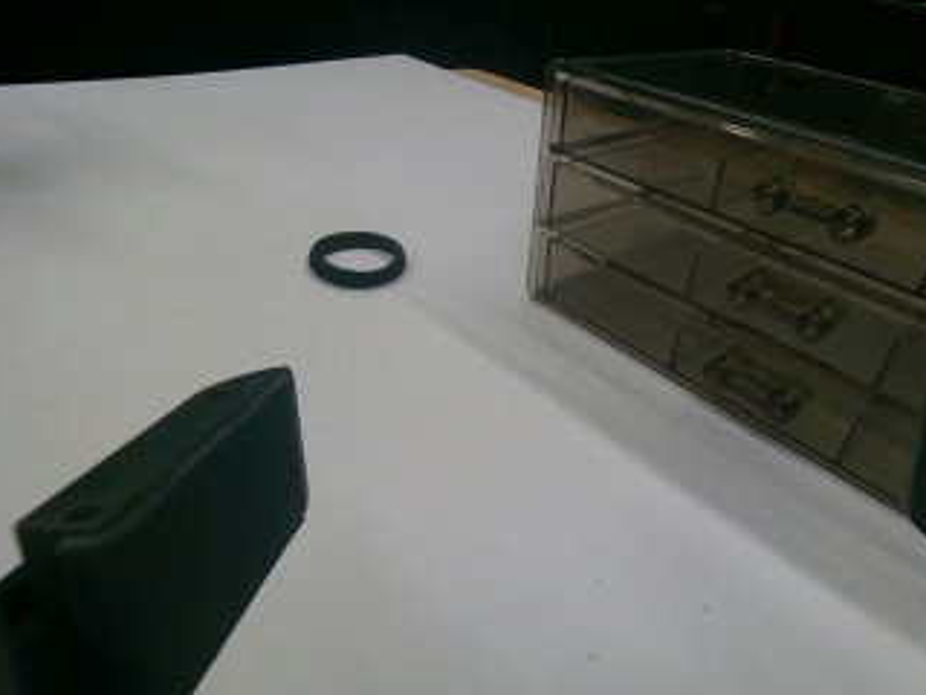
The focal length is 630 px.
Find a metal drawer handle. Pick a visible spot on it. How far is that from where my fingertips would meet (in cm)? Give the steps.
Where the fingertips would meet: at (601, 384), depth ~ 11.2 cm
Metal drawer handle: at (814, 317), depth ~ 20.4 cm
Forward = object depth - fingertip depth = 20.4 - 11.2 = 9.2 cm
Right of the fingertips ~ 7.6 cm
Down from the fingertips ~ -1.6 cm
Total distance = sqrt(forward**2 + right**2 + down**2) = sqrt(9.2**2 + 7.6**2 + (-1.6)**2) = 12.0 cm
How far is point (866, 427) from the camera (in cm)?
20.5
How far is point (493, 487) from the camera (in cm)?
19.9
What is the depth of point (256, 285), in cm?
28.7
